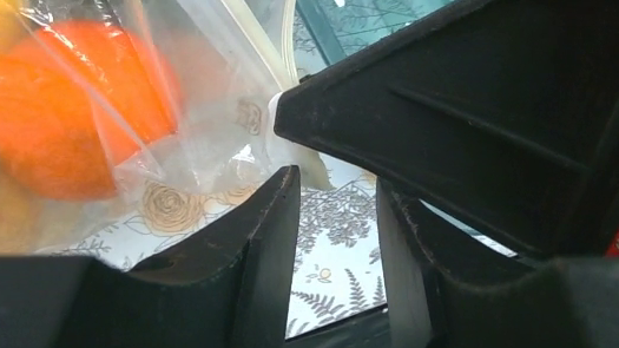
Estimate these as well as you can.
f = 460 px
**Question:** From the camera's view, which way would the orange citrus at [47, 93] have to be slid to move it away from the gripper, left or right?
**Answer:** left

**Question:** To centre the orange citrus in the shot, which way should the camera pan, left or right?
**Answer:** left

